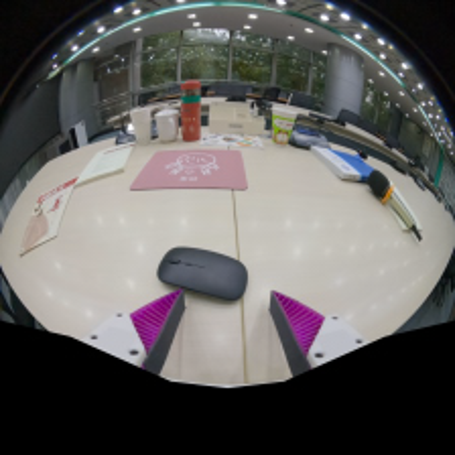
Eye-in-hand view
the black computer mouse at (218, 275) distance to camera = 19.9 centimeters.
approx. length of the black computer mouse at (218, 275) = 11.0 centimeters.
